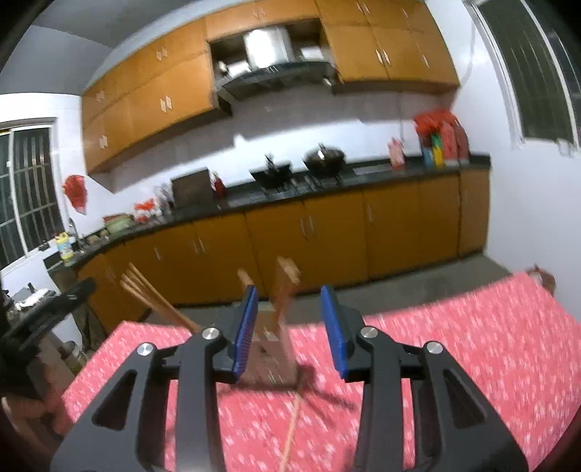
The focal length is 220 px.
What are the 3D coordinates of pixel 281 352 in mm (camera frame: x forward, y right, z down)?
(268, -11, 153)

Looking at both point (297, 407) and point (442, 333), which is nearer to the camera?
point (297, 407)

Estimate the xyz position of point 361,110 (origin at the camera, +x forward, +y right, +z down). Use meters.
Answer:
(1.632, 0.622, -1.093)

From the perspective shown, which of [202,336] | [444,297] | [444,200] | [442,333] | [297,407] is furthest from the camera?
[444,200]

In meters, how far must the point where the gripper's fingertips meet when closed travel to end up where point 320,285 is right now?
1.47

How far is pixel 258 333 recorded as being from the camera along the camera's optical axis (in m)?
0.26

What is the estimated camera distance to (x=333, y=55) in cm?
118.9

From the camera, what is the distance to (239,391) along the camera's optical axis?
1.020 ft

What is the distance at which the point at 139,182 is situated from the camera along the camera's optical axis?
1918 millimetres

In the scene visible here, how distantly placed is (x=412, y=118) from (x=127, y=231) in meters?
2.73

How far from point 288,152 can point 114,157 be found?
166.5cm

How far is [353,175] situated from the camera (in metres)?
1.58

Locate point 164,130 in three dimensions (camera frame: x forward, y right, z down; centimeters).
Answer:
(145.4, -101.7, -86.3)

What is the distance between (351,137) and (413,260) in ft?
3.69

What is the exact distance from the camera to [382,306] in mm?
1295

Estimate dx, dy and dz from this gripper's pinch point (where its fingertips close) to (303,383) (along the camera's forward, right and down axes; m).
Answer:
(0.182, 0.022, 0.207)

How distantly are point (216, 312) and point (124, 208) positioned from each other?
1.65 meters

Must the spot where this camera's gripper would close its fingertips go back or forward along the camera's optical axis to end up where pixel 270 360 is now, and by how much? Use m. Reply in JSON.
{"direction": "forward", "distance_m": 0.148}

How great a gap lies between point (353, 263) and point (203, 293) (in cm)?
114.2

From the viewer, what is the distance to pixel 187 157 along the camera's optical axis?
183.0 centimetres

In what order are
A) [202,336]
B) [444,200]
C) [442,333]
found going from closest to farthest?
[202,336]
[442,333]
[444,200]

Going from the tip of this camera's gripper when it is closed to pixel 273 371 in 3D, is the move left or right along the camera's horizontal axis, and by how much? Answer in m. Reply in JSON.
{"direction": "left", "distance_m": 0.025}

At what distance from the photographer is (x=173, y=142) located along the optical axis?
5.872ft

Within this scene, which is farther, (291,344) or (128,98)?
(128,98)

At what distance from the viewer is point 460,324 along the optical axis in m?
0.33

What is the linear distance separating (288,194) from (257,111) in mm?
907
